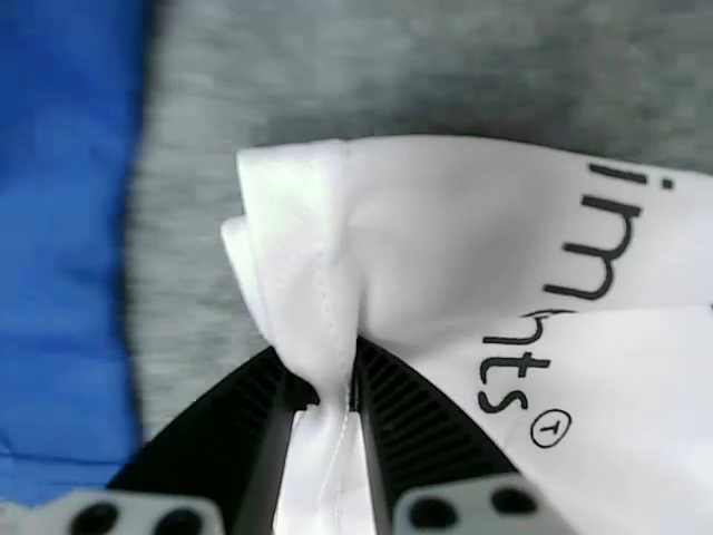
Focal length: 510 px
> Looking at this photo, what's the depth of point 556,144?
10.3 centimeters
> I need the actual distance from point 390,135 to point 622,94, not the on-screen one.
4.5 centimeters
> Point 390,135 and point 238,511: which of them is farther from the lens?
point 390,135
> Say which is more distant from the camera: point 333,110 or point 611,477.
point 611,477
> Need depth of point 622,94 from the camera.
9.7 centimeters
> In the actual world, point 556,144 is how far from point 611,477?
10.3 centimeters
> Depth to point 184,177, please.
9.8 centimeters
